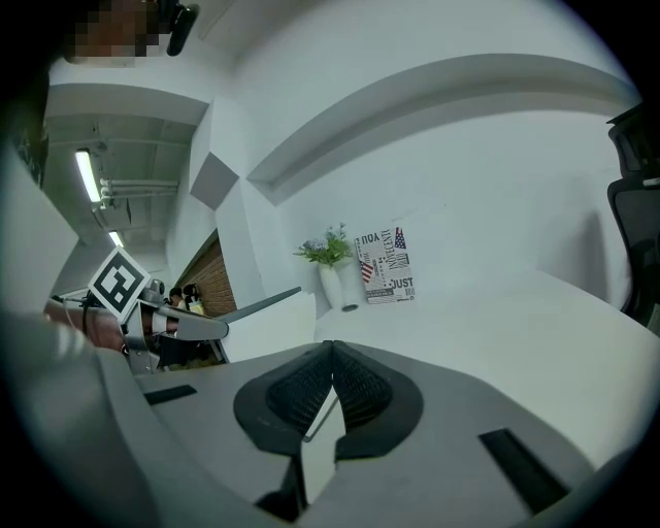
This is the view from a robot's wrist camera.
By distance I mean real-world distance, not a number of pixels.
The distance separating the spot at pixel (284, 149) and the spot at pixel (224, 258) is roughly 749 millimetres.
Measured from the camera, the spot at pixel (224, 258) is 895 millimetres away.
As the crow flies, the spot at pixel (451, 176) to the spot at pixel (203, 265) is 2530 millimetres.
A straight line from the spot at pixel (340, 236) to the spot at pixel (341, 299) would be 247 millimetres long.
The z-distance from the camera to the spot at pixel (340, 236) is 567 millimetres.
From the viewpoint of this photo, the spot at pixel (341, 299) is 611 millimetres away.
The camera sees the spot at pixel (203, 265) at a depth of 1743 millimetres.
